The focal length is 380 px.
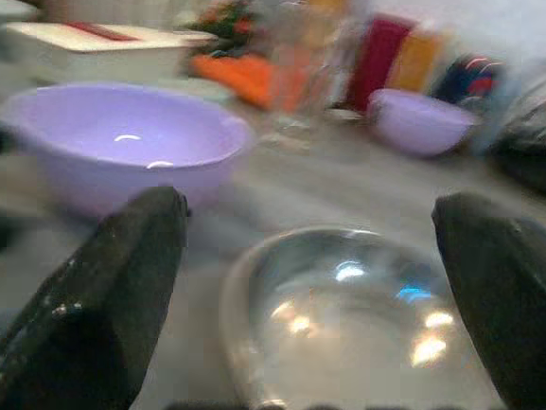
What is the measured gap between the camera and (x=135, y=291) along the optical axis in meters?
0.068

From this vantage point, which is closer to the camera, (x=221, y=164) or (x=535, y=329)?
(x=535, y=329)

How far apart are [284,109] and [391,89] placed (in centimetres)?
26.5

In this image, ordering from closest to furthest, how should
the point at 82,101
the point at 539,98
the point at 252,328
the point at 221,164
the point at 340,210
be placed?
the point at 252,328, the point at 221,164, the point at 82,101, the point at 340,210, the point at 539,98

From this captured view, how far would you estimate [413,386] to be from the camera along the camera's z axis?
0.171 m

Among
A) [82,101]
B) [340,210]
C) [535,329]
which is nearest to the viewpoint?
[535,329]

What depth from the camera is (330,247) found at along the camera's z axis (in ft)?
0.736

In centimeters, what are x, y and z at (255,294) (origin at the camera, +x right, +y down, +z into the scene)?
(-0.9, 4.5, 19.6)

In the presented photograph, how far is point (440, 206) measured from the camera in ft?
0.308

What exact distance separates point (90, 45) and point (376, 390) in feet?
1.440

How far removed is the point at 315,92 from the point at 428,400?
1.011 feet

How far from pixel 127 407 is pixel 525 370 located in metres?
0.070

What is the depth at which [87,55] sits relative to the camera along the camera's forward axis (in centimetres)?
41.6

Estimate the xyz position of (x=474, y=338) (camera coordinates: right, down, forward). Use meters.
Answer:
(0.042, 0.028, 0.079)

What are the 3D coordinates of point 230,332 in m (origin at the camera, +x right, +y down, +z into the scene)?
(-0.019, 0.056, 0.170)

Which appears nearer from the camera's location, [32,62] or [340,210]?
[340,210]

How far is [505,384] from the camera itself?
7.0cm

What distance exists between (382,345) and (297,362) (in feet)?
0.152

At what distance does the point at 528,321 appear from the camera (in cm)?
6.3

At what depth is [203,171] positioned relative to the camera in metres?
0.216

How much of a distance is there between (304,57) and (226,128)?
0.137m

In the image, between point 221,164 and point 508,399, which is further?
point 221,164

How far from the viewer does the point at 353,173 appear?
1.350 feet
